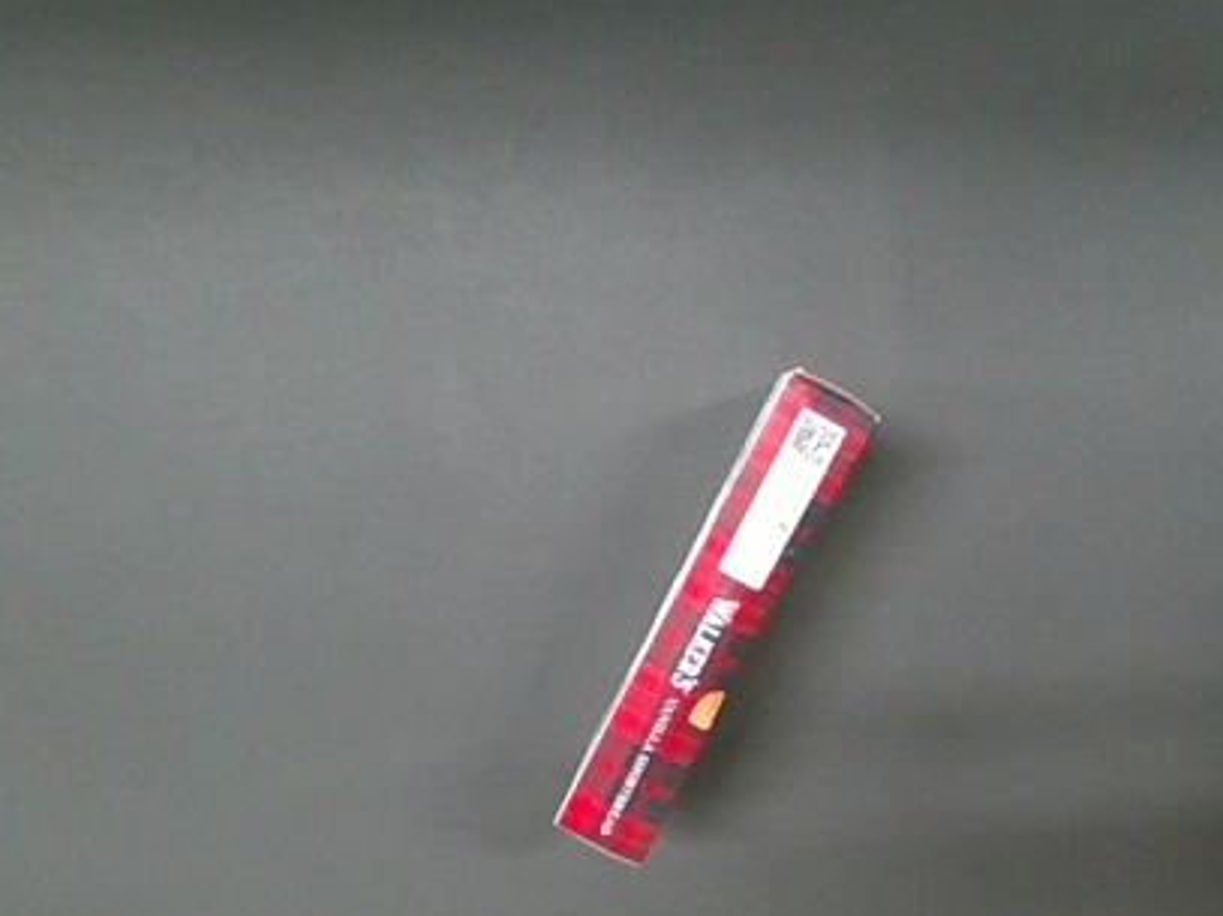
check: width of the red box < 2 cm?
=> No
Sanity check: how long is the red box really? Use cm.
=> 21 cm
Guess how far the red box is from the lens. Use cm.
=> 45 cm
